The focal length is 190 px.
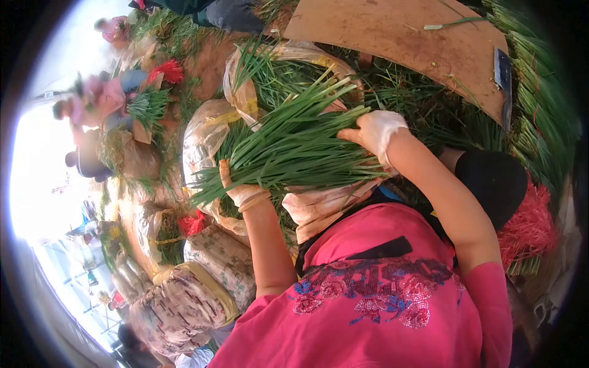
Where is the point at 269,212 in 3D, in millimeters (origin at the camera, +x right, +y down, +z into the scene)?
(-64, 55, 373)

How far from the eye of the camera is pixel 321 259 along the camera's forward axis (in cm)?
32.5

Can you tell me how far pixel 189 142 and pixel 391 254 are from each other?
0.862m

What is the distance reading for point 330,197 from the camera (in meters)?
0.390

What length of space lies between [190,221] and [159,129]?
0.662m

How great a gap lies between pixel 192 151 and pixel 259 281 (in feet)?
2.148

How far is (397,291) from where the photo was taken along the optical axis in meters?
0.169

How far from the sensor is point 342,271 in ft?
0.716

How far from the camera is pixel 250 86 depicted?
0.713m

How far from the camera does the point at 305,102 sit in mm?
338

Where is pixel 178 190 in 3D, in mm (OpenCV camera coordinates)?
(-925, 42, 1202)

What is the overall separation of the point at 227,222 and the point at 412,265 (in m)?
0.731

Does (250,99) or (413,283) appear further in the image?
(250,99)

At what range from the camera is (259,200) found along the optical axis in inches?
14.51

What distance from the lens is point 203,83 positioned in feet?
3.293

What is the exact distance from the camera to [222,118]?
69.2 cm

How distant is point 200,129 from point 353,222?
0.699 meters

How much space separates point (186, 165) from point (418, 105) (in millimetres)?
1016

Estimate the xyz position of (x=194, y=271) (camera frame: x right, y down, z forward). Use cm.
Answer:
(-54.0, 43.9, 77.2)
